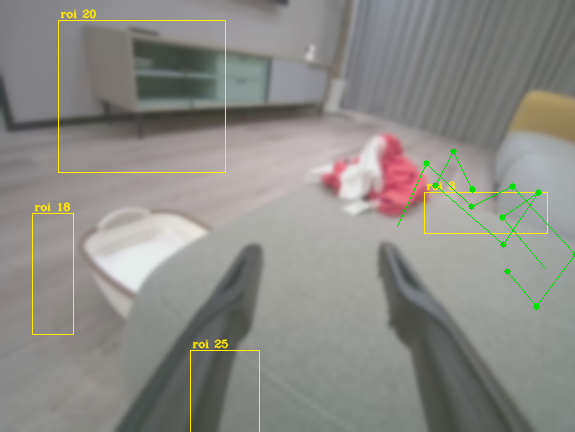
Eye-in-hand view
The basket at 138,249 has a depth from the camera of 0.8 m.
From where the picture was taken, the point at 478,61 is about 3.0 m away.
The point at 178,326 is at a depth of 0.3 m.
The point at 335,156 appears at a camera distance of 1.9 m.
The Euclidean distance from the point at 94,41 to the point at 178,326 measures 1.8 m.
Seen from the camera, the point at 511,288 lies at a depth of 0.3 m.
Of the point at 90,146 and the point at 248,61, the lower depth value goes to the point at 90,146.
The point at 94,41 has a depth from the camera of 1.6 m.
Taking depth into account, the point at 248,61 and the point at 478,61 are 2.6 m apart.
